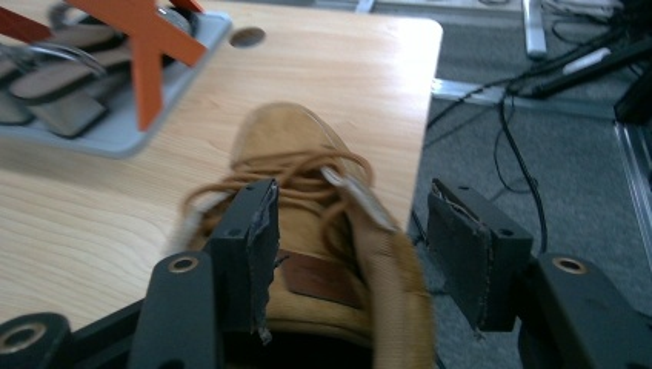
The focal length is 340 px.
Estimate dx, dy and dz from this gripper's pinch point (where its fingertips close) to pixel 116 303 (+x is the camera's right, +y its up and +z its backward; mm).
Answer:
(-171, -86, -145)

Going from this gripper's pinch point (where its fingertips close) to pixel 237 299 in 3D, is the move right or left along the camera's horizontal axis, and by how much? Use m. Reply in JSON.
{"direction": "left", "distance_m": 0.028}

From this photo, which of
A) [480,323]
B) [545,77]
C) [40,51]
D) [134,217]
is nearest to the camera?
[480,323]

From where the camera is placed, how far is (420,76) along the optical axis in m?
0.381

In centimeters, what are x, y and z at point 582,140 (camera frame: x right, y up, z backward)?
(83.4, 14.1, -107.7)

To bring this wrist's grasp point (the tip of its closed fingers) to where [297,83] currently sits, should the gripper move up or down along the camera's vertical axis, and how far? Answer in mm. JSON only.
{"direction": "up", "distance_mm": 123}

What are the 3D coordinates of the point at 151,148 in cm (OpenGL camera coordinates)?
(-18.1, 3.7, -34.7)

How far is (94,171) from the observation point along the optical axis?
13.16 inches

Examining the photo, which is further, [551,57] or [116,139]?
[551,57]

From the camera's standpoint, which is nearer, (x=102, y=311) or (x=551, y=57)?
(x=102, y=311)

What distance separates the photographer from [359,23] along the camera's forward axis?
449mm

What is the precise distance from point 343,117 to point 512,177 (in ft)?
2.872

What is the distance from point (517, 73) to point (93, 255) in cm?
145.5

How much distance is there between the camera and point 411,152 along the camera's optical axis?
1.049 feet

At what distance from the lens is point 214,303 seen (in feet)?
0.189

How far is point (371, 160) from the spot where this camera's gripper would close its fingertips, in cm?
21.0

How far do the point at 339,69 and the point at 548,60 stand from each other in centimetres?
129.1

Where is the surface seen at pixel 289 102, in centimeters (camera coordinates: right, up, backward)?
(-3.9, 9.1, -37.1)

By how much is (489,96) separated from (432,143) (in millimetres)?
316

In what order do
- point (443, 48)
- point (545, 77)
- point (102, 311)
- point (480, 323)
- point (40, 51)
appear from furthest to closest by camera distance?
point (443, 48)
point (545, 77)
point (40, 51)
point (102, 311)
point (480, 323)

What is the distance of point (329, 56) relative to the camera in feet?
1.357

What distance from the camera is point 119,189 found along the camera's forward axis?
319mm

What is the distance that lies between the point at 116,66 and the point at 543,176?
3.658 feet

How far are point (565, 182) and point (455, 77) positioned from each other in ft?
1.788

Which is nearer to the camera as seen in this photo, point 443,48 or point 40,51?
point 40,51

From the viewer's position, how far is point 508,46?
137.3 centimetres

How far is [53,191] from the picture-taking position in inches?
12.75
